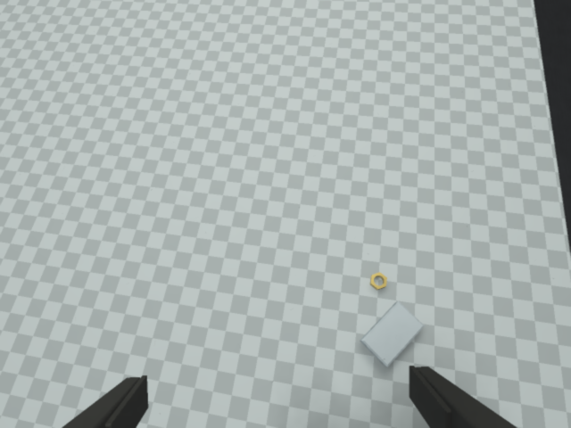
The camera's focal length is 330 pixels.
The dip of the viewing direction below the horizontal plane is 68 deg.
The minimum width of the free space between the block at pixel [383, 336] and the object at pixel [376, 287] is 1.5cm.
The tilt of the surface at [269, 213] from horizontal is 0 deg.
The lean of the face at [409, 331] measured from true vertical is 90 deg.
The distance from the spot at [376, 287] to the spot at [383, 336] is 4.0cm.
